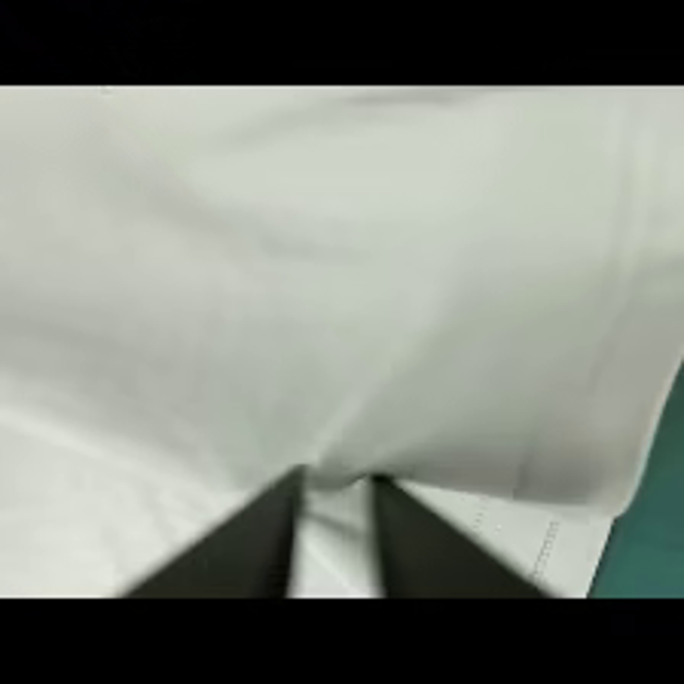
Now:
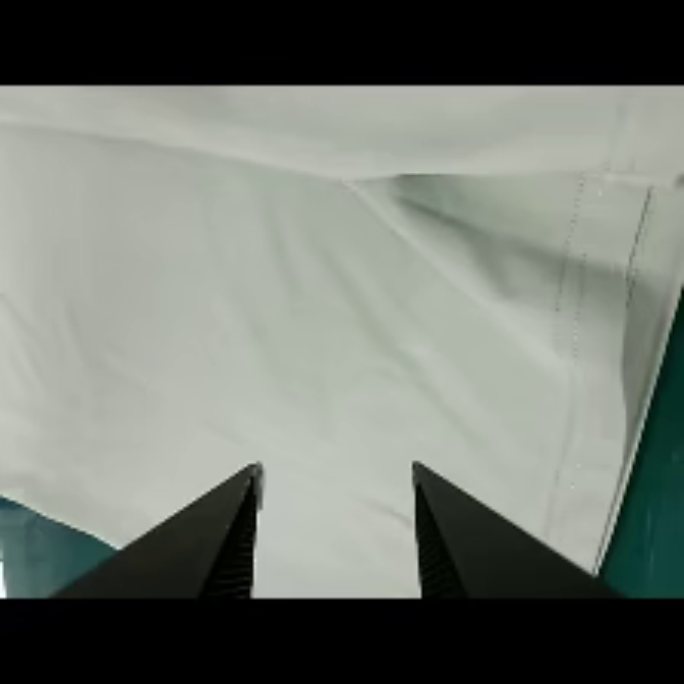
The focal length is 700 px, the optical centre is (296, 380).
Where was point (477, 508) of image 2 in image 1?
on the gripper
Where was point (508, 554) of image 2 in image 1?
on the gripper
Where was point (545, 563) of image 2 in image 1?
on the gripper
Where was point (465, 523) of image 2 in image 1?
on the gripper
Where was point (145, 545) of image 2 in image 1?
on the gripper
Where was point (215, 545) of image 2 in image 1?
on the gripper
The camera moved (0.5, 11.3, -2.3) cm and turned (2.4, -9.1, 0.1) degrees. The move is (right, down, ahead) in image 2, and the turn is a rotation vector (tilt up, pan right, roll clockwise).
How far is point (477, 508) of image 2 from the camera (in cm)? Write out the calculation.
In image 1: it moves with the camera, so can't triangulate
Depth by eye ≈ 14.0 cm
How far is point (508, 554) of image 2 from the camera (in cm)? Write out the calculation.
In image 1: it moves with the camera, so can't triangulate
Depth by eye ≈ 11.8 cm
